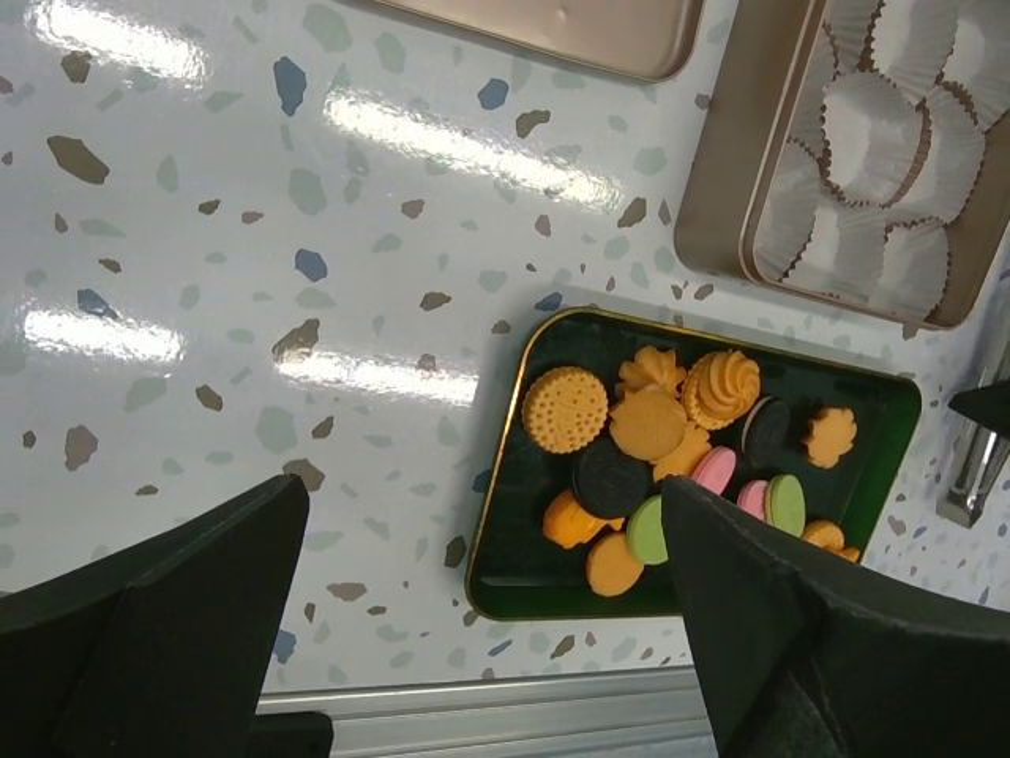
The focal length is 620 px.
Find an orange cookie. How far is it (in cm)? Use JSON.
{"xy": [565, 401], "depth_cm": 32.7}
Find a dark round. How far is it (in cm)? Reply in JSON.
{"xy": [611, 482], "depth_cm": 33.8}
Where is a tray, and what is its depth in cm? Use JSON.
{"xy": [521, 577], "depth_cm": 36.7}
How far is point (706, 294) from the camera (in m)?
0.359
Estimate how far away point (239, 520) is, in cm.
11.0
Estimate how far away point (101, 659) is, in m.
0.073
